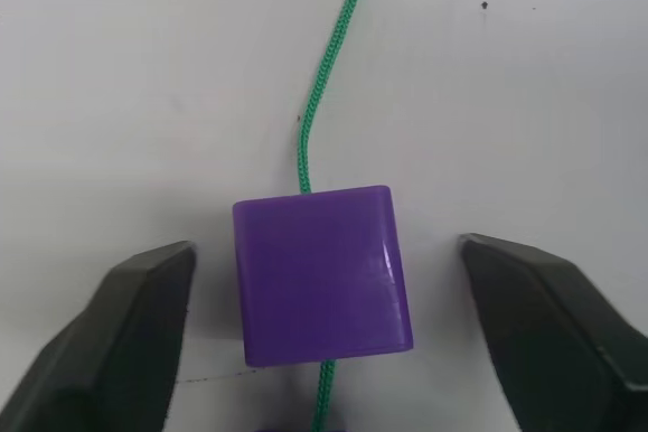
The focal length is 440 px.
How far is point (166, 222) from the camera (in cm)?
10.6
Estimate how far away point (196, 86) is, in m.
0.110
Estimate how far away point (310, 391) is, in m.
0.098
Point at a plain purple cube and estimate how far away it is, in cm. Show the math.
Pixel: (324, 297)
Edges: (311, 194), (330, 359)
Size in the image = √((330 − 311)² + (359 − 194)²) = 166 px
True size ≈ 3.0 cm
Depth = focal length × true size / size in the image = 440 × 3.0 / 166 = 8.0 cm
